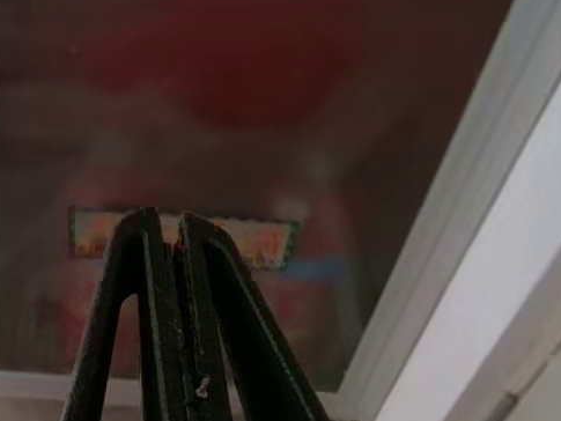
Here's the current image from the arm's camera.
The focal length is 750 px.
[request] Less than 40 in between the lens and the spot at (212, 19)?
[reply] yes
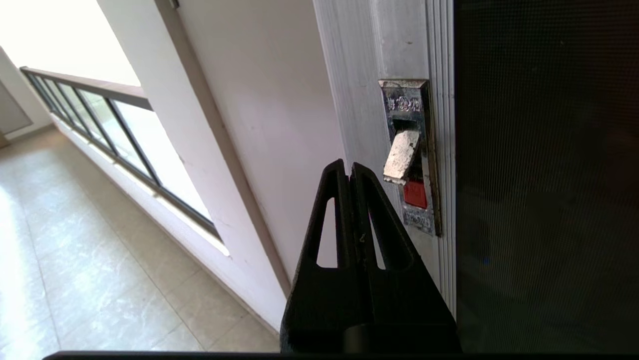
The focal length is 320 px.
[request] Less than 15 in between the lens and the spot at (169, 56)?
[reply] no
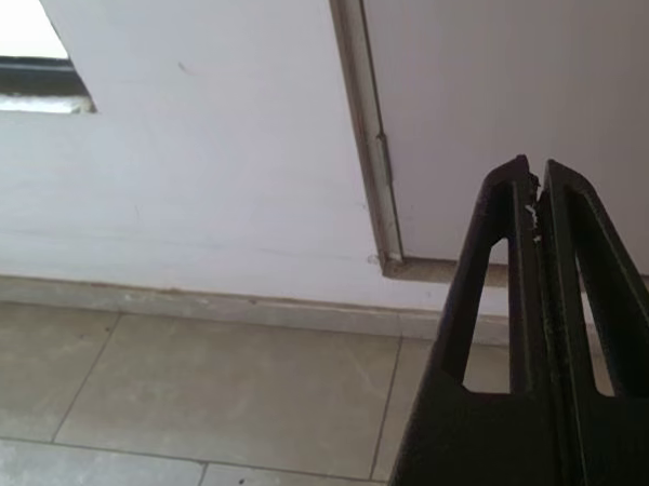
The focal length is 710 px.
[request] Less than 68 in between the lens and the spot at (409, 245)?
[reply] yes
